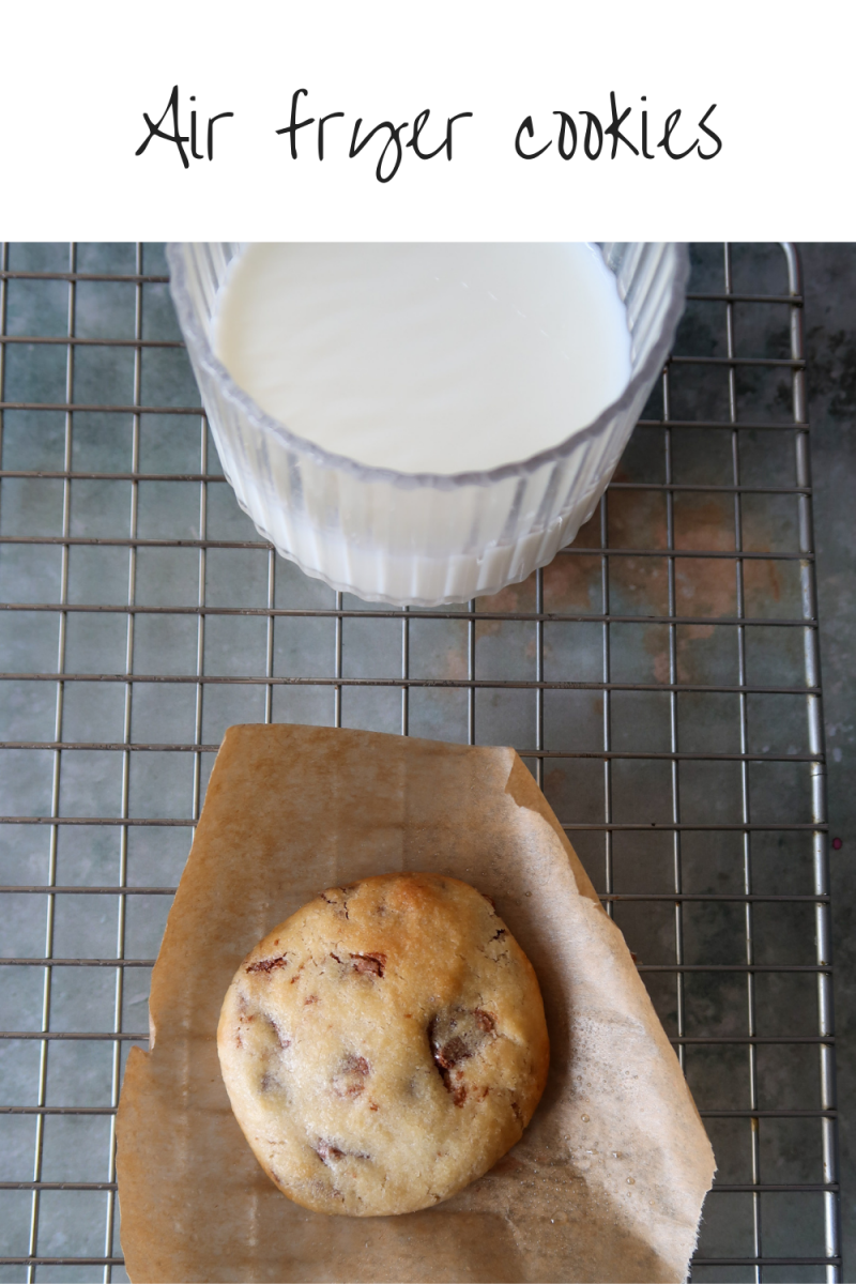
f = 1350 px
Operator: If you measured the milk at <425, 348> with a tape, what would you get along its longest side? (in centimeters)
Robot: approximately 7.2 centimeters
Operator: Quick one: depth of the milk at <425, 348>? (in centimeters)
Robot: approximately 23.2 centimeters
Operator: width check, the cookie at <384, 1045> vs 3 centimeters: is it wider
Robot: yes
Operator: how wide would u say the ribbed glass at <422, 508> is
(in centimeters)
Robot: approximately 6.7 centimeters
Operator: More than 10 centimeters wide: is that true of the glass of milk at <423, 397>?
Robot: no
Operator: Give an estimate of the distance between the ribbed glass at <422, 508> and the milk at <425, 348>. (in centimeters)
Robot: approximately 3.5 centimeters
